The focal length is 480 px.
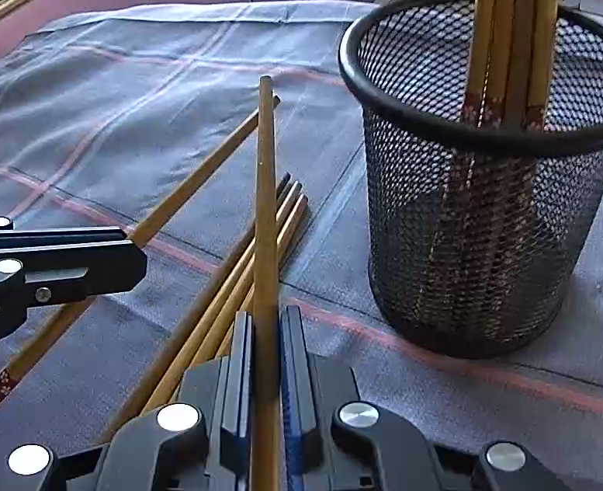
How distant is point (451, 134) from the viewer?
0.093 meters

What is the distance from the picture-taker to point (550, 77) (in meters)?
0.127

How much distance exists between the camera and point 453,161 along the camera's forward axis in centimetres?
10.2

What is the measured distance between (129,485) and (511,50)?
0.148 meters

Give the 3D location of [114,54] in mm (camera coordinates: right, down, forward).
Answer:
(-160, -163, 365)

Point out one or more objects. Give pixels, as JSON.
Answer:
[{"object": "black mesh holder", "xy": [491, 200]}]

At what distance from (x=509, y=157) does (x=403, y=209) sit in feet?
0.140

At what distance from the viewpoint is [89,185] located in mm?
252

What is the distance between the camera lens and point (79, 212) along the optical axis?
23.8cm

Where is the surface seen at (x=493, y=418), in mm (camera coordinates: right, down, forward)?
(64, 57, 141)

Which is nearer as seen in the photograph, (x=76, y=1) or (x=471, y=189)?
(x=471, y=189)

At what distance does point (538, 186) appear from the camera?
0.100 m

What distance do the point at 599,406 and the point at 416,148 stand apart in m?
0.112

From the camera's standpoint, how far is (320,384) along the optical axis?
0.308 ft

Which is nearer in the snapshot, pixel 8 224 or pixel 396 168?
pixel 396 168

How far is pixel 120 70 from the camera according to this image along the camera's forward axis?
0.348 meters

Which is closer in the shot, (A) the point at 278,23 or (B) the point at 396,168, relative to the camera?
(B) the point at 396,168

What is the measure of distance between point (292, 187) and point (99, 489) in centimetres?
17.7
